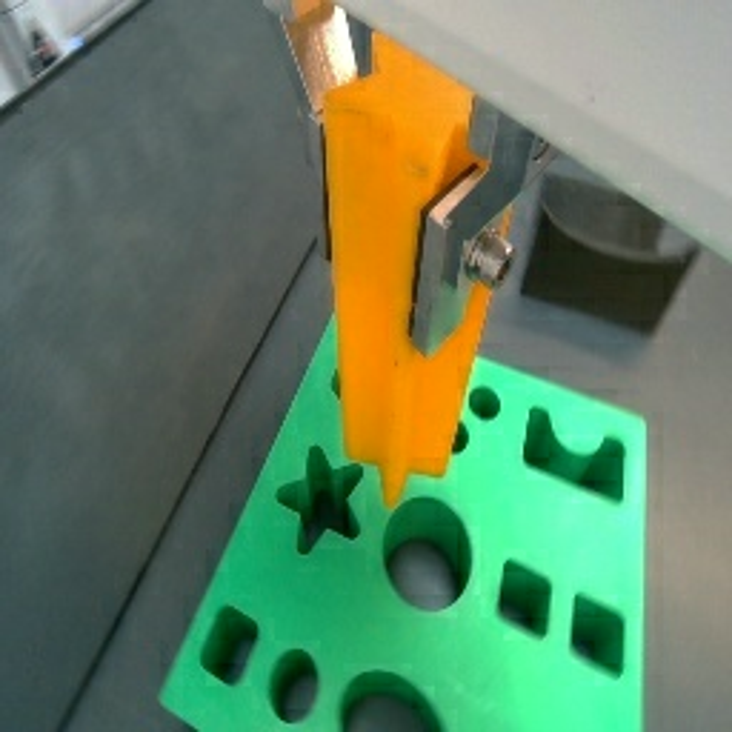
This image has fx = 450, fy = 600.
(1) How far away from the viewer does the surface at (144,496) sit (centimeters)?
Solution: 31.7
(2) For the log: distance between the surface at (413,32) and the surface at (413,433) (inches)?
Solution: 5.5
